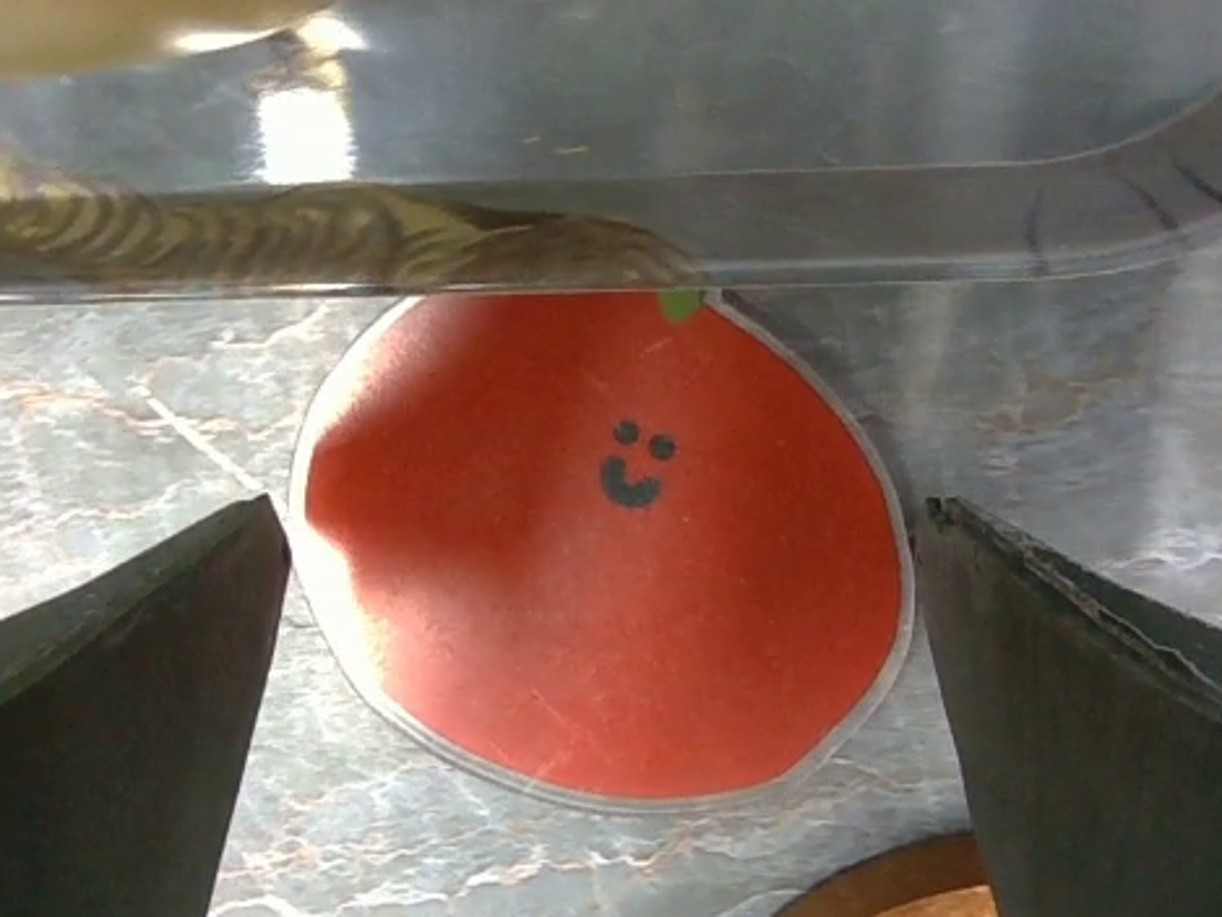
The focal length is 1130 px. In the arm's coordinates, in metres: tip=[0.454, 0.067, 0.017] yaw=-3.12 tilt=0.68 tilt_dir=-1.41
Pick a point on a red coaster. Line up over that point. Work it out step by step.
Red coaster: at (600, 527)
Spot straight below the gripper: (596, 516)
Error right in the picture ≈ 0.000 m
Error up in the picture ≈ -0.001 m
Picture right, in the arm's axes = (cos(yaw), sin(yaw)) = (cos(-3.12), sin(-3.12)) = (-1.000, -0.022)
Picture up, in the arm's axes = (-sin(yaw), cos(yaw)) = (0.022, -1.000)
Move = error right × picture right + error up × picture up = 0.000 × (-1.000, -0.022) + (-0.001) × (0.022, -1.000) = (0.000, 0.001) m
Goal = tip + move = (0.454, 0.067) + (0.000, 0.001) = (0.454, 0.068) m
Distance to move = √(0.000² + 0.001²) = 0.001 m
Lined up before moving (within 0.02 m)? 0.001 < 0.02, so yes
